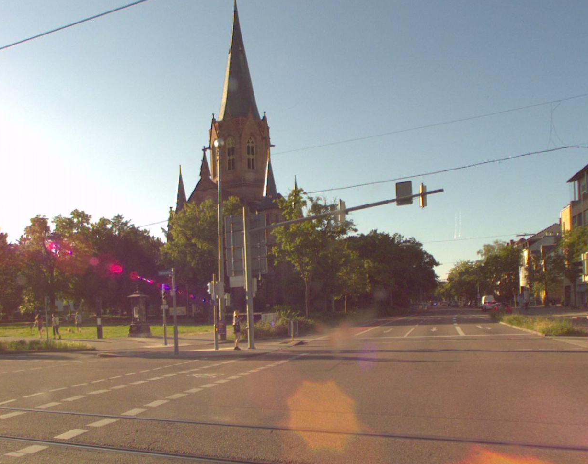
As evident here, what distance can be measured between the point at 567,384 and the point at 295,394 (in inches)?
204

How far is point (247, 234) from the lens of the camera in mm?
21196

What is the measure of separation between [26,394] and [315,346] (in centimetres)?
1420

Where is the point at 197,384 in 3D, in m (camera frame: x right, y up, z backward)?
(-2.16, -3.29, -9.70)

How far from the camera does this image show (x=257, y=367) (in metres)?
12.7

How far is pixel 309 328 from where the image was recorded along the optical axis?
126 ft

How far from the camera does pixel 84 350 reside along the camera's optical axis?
22254mm

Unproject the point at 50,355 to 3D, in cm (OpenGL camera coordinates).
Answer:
(-1147, -556, -1973)

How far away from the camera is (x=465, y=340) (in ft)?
71.3

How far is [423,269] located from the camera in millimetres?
82419

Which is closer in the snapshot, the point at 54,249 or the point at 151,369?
the point at 151,369

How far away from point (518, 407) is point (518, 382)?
2619 mm

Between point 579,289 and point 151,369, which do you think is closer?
point 151,369

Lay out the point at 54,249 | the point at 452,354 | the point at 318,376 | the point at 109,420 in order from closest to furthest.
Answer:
the point at 109,420 → the point at 318,376 → the point at 452,354 → the point at 54,249

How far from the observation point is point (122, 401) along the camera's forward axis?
7659 mm

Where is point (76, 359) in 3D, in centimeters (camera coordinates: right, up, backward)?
(-853, -484, -1659)

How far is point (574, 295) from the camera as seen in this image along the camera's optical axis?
84.1 m

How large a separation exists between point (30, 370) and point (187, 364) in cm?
479

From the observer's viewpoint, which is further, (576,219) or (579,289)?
(576,219)

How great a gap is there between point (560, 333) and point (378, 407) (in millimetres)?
18428

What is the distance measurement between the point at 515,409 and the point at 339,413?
2.57 metres

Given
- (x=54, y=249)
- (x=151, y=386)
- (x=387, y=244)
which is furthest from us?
(x=387, y=244)

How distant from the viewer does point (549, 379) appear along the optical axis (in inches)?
390
